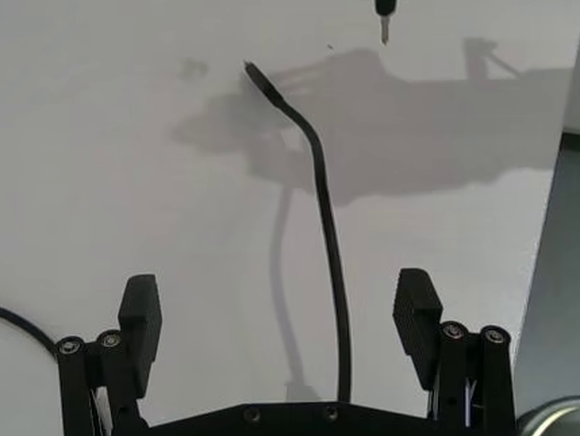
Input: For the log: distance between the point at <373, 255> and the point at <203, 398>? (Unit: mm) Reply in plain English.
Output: roughly 113 millimetres
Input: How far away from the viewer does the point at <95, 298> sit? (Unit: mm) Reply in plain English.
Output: 276 millimetres from the camera.
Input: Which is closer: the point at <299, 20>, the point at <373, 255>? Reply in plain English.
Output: the point at <373, 255>
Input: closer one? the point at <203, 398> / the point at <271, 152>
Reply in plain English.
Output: It's the point at <203, 398>.
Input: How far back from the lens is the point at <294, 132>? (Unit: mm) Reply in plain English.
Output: Approximately 324 millimetres.
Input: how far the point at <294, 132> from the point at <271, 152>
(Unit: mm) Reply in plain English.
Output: Roughly 20 millimetres.
